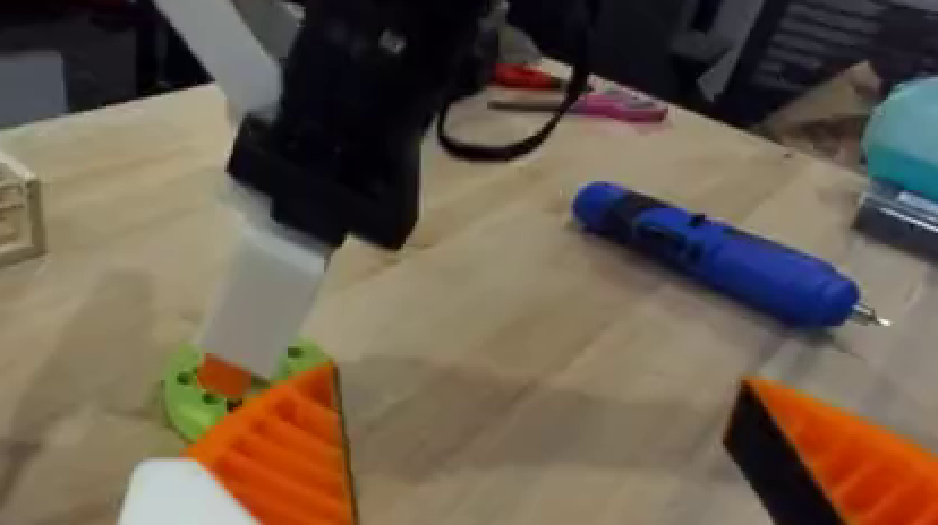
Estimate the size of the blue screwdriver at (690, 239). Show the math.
True size: about 22.9 cm
Edges: (582, 190), (874, 324)
Apparent size = sqrt((874 - 582)^2 + (324 - 190)^2) = 321 px
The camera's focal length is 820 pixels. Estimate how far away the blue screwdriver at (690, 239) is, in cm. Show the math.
Distance = focal length * true size / apparent size = 820 * 22.9 / 321 = 58.5 cm
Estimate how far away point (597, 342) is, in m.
0.522
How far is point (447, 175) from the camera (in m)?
0.689
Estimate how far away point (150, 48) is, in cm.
280.9
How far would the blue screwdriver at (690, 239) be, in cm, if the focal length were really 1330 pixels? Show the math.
Distance = focal length * true size / apparent size = 1330 * 22.9 / 321 = 94.9 cm
